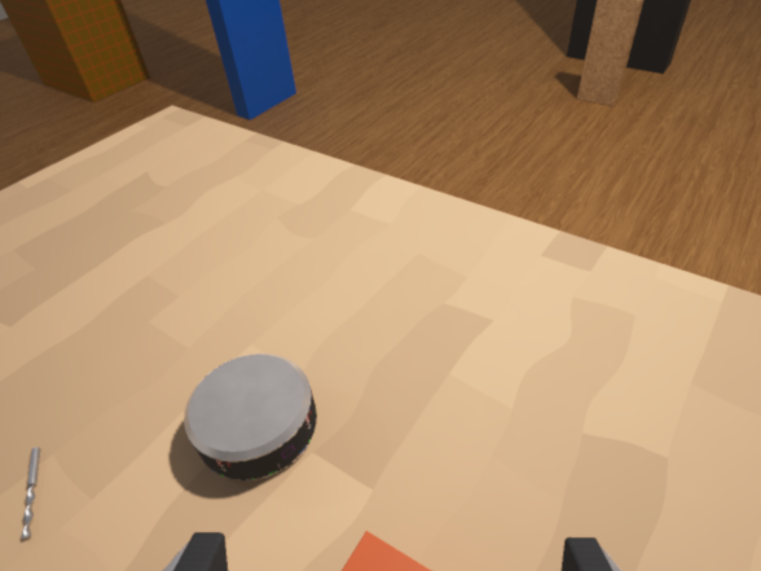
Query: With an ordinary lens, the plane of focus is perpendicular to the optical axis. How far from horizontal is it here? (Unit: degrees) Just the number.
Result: 47
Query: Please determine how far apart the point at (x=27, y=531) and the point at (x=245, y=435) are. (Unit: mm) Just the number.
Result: 147
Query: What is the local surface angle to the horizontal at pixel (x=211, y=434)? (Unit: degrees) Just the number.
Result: 0
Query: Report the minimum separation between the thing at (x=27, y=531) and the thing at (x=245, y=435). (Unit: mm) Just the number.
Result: 105
